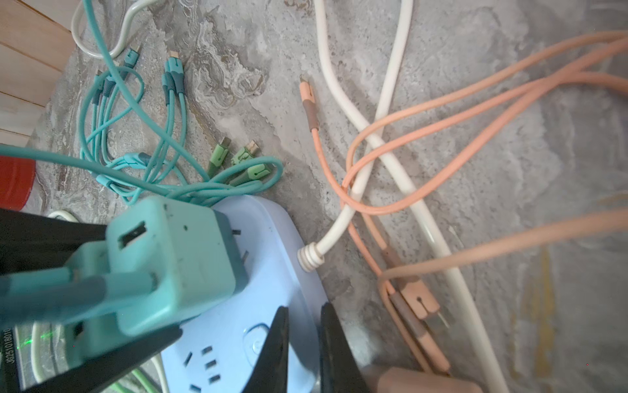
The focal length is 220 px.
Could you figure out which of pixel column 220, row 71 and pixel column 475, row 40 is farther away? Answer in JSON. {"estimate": "pixel column 220, row 71"}
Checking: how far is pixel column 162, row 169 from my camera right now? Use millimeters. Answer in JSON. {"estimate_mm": 193}
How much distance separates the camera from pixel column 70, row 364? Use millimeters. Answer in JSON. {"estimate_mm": 75}
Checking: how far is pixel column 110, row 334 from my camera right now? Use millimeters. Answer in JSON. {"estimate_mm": 76}
